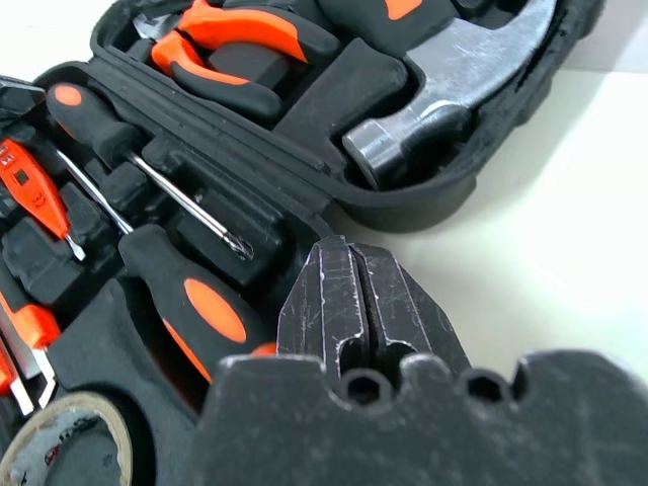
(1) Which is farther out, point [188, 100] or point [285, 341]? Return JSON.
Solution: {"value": "point [188, 100]"}
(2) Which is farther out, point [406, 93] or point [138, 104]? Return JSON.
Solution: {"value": "point [138, 104]"}
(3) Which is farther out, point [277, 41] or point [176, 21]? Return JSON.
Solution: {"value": "point [176, 21]"}
